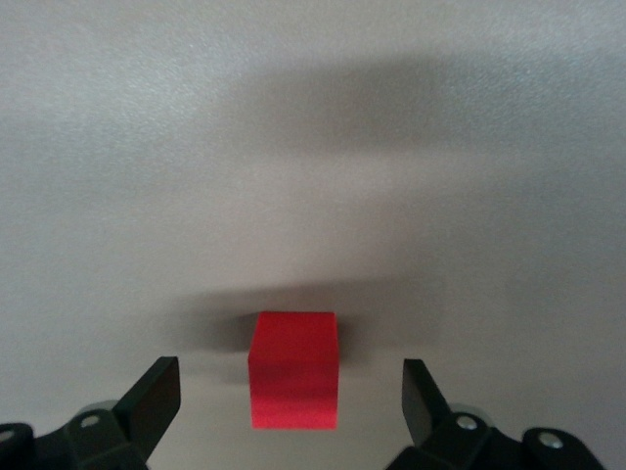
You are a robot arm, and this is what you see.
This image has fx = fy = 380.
how far is the red cube at pixel (294, 352) off the gripper centerline, left or right in millimetres?
right by 3 mm
Estimate depth: the red cube at pixel (294, 352). (Unit: millimetres)
138 mm
